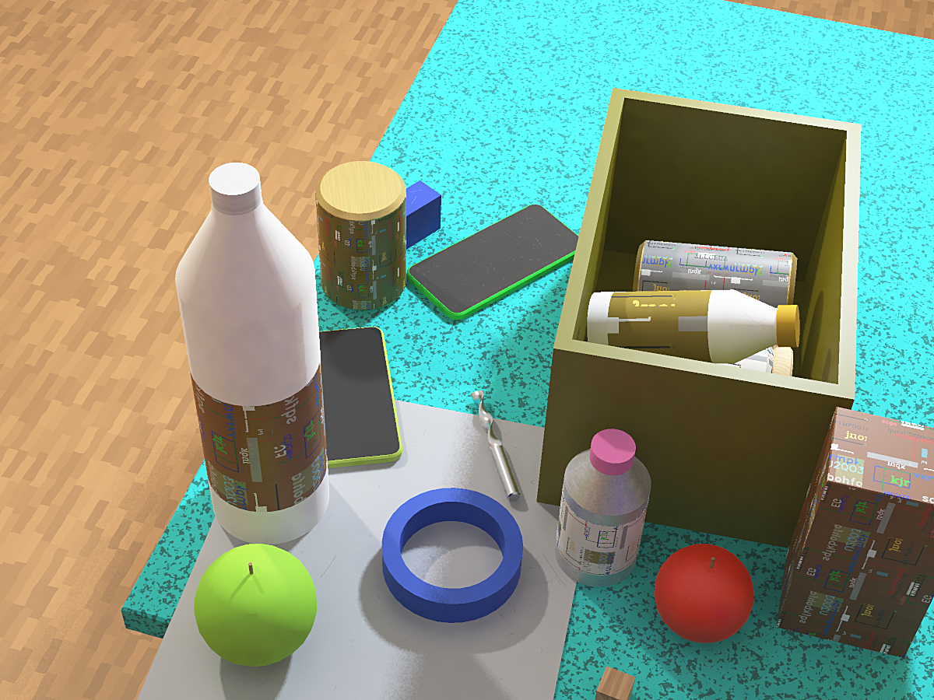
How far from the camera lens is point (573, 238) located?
4.162 feet

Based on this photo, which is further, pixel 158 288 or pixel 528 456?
pixel 158 288

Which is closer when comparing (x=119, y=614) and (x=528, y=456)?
(x=528, y=456)

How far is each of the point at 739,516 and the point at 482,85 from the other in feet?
1.928

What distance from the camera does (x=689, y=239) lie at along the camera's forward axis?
4.054 feet

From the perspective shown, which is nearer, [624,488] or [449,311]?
[624,488]

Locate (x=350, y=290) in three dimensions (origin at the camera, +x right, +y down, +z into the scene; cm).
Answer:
(-9.8, -5.0, 118.8)

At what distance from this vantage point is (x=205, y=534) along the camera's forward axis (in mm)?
1045

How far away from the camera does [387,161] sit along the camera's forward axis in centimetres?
134.8

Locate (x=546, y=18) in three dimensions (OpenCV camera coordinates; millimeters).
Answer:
(86, -357, 1521)

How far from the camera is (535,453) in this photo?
1.105 m

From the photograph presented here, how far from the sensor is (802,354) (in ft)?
3.805

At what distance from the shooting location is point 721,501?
1.027 meters

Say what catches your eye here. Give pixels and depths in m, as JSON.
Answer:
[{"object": "phone", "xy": [494, 261], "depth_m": 1.244}]

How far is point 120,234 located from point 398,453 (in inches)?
58.90

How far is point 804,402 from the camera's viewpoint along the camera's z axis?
0.937 metres

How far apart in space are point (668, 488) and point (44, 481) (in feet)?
4.288

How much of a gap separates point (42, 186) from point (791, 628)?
6.209 feet
